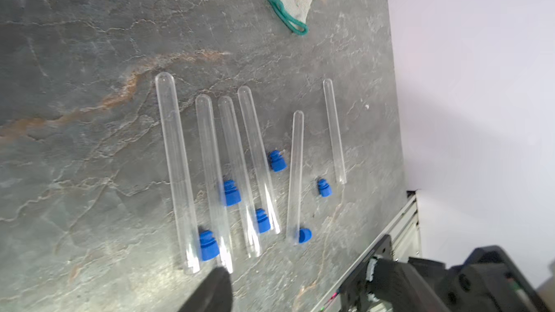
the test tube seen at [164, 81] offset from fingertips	11.0 centimeters left, 1.9 centimeters up, 14.4 centimeters forward
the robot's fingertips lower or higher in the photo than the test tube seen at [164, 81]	lower
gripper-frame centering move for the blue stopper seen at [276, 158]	3.2 centimeters left, 8.2 centimeters down
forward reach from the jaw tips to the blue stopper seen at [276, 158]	19.7 centimeters
